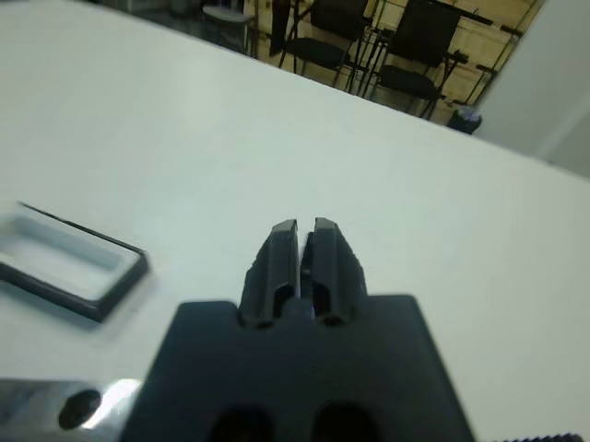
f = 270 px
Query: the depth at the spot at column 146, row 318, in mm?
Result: 185 millimeters
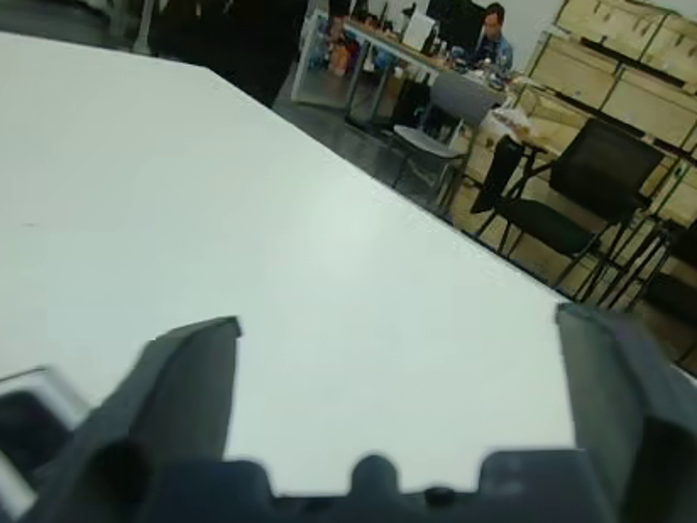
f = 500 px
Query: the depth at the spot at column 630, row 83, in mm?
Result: 2641 millimeters
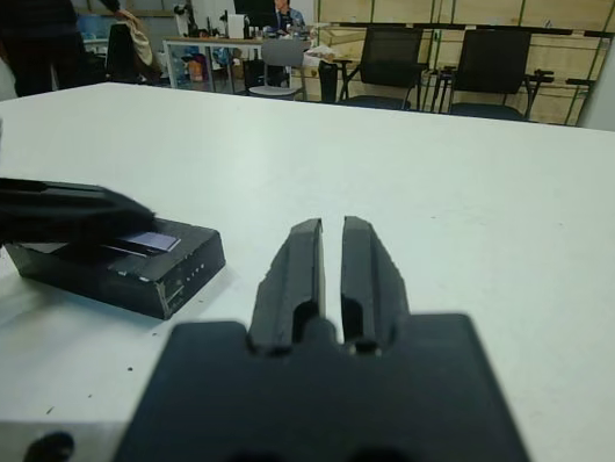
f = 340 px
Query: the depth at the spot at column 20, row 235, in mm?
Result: 180 millimeters
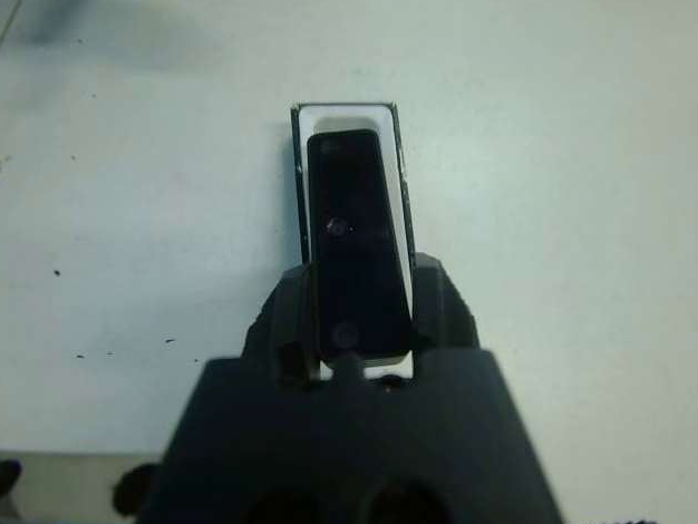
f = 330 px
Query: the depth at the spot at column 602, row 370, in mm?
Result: 168 millimeters
